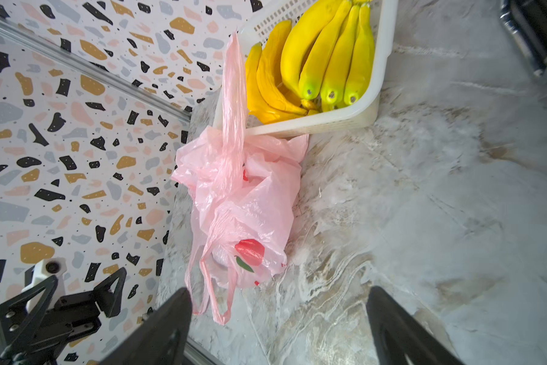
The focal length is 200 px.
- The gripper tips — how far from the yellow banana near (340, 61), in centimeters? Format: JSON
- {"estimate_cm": 27.2}
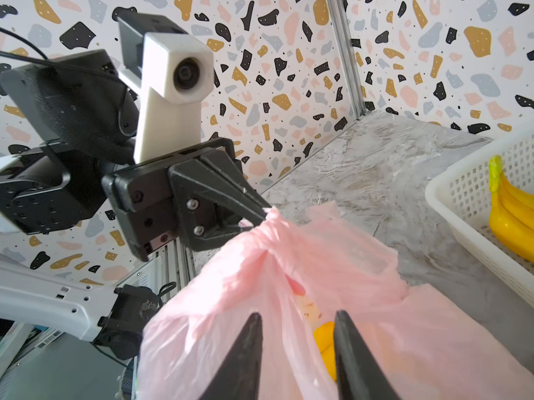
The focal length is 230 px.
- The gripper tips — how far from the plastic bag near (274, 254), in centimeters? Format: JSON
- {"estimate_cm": 2.9}
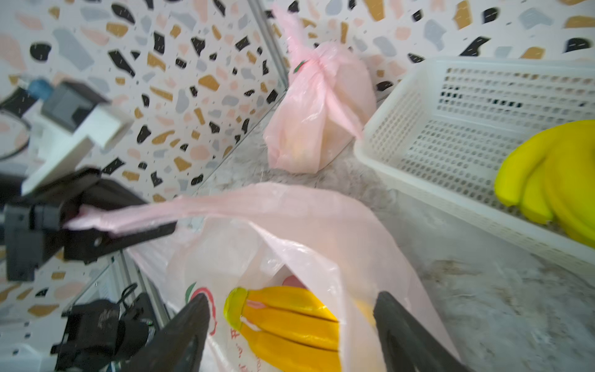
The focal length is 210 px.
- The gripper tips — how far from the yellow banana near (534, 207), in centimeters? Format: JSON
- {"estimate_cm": 36.6}
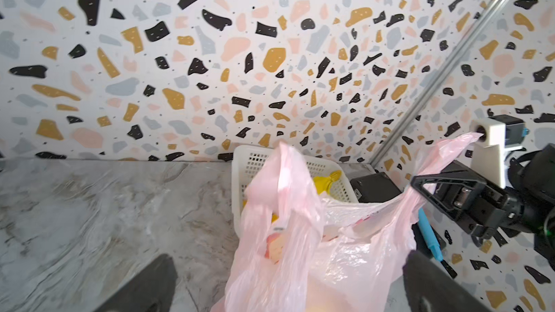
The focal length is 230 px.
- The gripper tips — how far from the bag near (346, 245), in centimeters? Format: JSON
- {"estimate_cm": 23.7}
